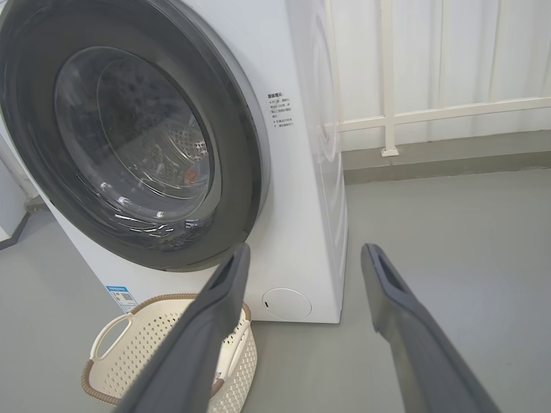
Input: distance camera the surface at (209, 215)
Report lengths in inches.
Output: 18.2 inches
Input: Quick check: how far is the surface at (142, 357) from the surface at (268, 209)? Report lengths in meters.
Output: 0.423 meters
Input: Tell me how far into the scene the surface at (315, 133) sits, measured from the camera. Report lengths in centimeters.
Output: 41.8 centimeters
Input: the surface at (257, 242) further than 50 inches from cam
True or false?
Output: false
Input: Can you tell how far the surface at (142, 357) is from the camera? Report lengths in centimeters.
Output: 59.2 centimeters
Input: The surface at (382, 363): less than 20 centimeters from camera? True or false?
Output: false
